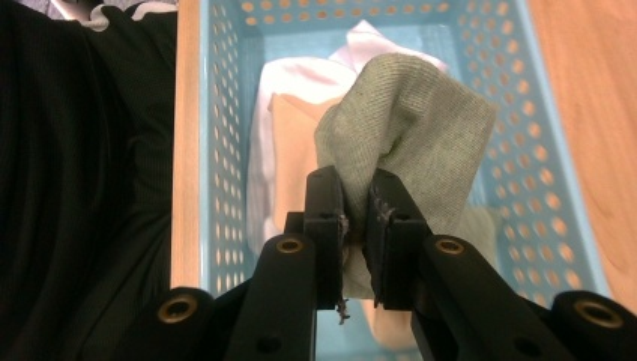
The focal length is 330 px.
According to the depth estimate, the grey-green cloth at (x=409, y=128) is 10.7 cm from the camera.
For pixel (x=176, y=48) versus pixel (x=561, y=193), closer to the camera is pixel (x=561, y=193).
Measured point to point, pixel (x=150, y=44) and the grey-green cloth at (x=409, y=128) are 30.3 cm apart.
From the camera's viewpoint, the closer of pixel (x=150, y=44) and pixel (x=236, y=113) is pixel (x=236, y=113).
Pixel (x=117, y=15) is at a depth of 32.1 cm.
